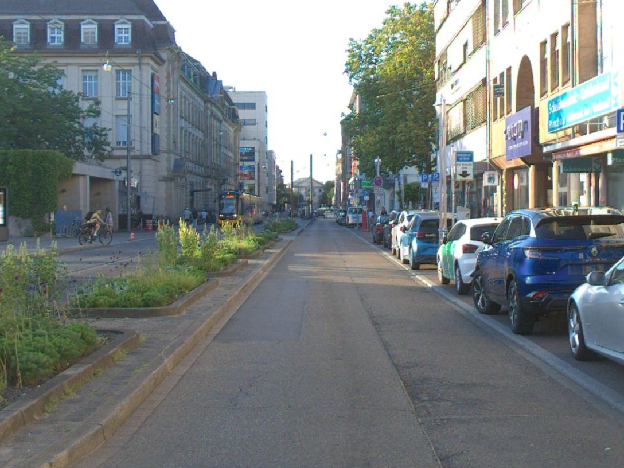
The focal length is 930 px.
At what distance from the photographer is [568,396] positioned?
26.7ft

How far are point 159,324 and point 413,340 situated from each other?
11.0 feet

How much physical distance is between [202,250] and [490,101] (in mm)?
20332

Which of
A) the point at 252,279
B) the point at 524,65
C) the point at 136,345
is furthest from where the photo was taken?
the point at 524,65

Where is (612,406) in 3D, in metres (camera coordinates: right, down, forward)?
(2.56, 1.40, 7.85)

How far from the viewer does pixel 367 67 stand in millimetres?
73734

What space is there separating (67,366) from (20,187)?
50.0 m

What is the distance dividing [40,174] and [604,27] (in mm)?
39909

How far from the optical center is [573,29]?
25409 mm

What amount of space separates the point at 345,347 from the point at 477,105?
1230 inches

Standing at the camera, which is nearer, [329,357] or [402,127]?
[329,357]

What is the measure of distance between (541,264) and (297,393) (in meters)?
4.65

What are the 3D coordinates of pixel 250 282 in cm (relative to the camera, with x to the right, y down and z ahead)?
(-131, 99, 2015)

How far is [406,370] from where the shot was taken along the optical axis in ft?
31.3

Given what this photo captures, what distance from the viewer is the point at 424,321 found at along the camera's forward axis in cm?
1393

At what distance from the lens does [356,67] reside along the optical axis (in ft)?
240

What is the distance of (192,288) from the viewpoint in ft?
54.9

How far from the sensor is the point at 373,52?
74.6m

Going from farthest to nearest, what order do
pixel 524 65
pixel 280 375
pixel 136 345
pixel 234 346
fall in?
pixel 524 65 > pixel 234 346 > pixel 136 345 > pixel 280 375

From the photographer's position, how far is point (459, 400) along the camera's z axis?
318 inches

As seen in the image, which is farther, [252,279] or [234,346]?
[252,279]

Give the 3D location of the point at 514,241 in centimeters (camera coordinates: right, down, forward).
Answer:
(261, 9, 1183)

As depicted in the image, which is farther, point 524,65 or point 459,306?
point 524,65
